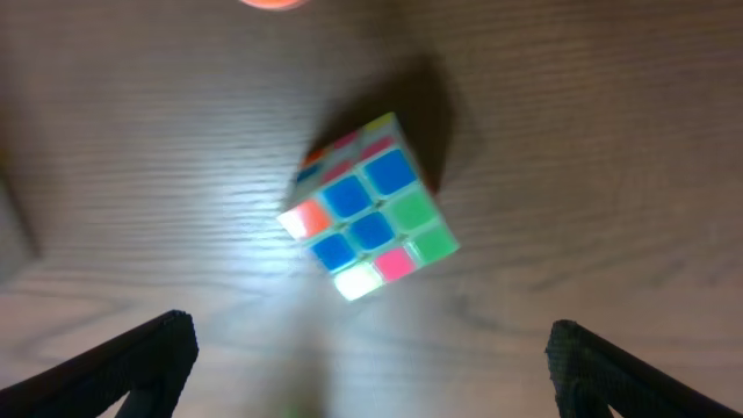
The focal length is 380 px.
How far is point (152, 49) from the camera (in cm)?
17.6
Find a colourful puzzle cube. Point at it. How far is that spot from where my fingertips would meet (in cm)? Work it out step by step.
Where the fingertips would meet: at (367, 345), depth: about 9.5 cm
Colourful puzzle cube: at (362, 215), depth: about 15.3 cm
Ahead = object depth - fingertip depth = 15.3 - 9.5 = 5.8 cm
Right of the fingertips: about -0.2 cm
Down from the fingertips: about -3.2 cm
Distance = sqrt(ahead^2 + right^2 + down^2) = sqrt(5.8^2 + (-0.2)^2 + (-3.2)^2) = 6.6 cm
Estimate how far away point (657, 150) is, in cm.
19.8
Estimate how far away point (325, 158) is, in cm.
18.1
